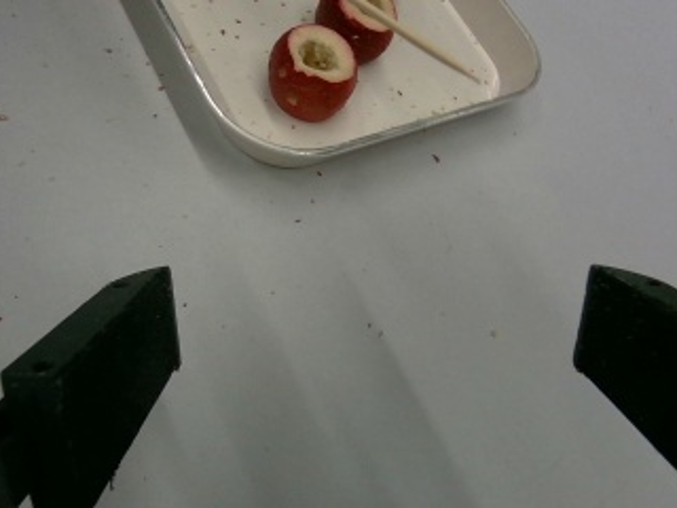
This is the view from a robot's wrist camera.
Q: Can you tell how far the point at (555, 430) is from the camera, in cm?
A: 15.1 centimeters
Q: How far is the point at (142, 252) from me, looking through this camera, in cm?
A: 13.1 centimeters
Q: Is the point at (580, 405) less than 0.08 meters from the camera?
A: No
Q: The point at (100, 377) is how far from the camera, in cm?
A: 6.3 centimeters
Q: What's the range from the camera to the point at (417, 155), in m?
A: 0.180 meters
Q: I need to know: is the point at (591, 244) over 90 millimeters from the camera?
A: Yes
